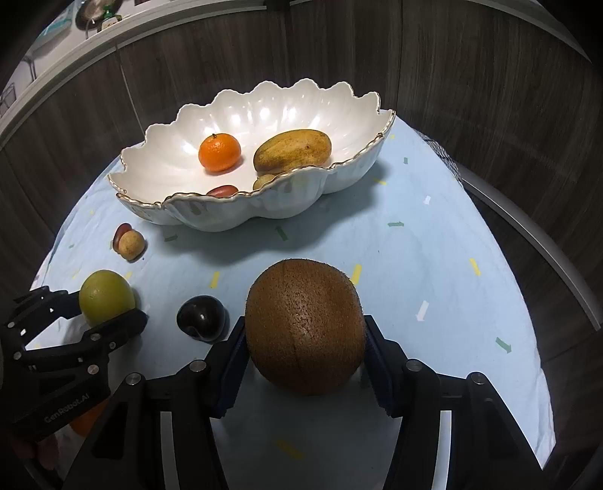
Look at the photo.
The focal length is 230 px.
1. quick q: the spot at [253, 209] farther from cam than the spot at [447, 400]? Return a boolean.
true
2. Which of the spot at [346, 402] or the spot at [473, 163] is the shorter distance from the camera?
the spot at [346, 402]
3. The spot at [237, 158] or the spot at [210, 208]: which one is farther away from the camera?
the spot at [237, 158]
